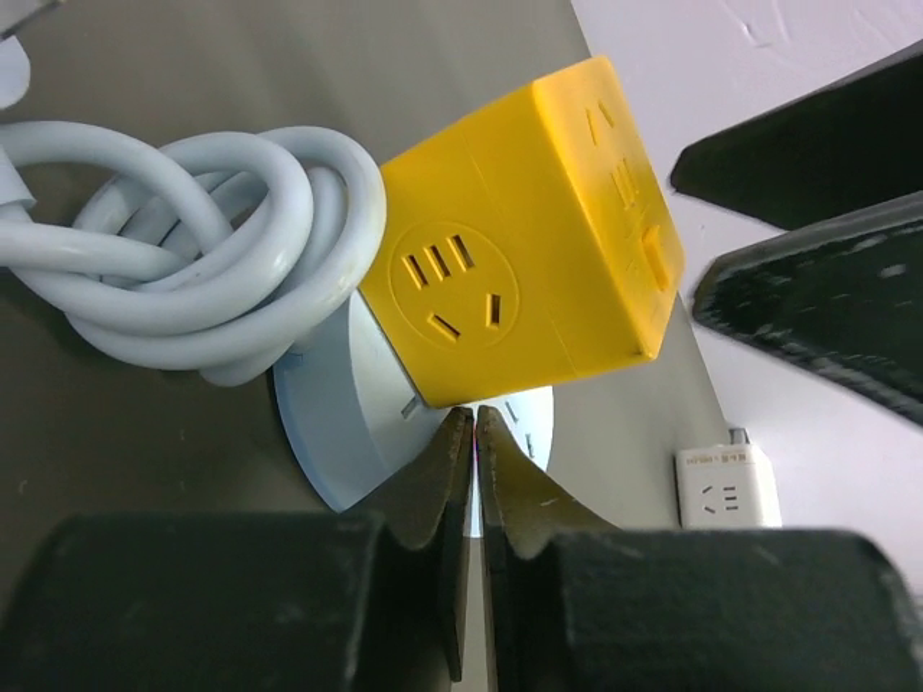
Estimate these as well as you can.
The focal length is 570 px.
- If the image is revealed gradually from the bottom up, which of the yellow cube plug or the white adapter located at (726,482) appears first?
- the white adapter
- Making a collage where they overlap and the real depth order is kept, which of the yellow cube plug or the white adapter goes behind?
- the white adapter
- Which way, left or right in the image, would the white adapter be shoved if the yellow cube plug were pushed straight into it?
- right
- Is the white adapter closer to the image's right edge than to its left edge?
- yes
- If the true camera distance of the white adapter were mistakenly recorded as the distance of the yellow cube plug, would the recorded value for the yellow cube plug be too low or too high?
- too high
- Which is safer from a crop that removes the top part of the photo, the white adapter or the yellow cube plug?
- the white adapter
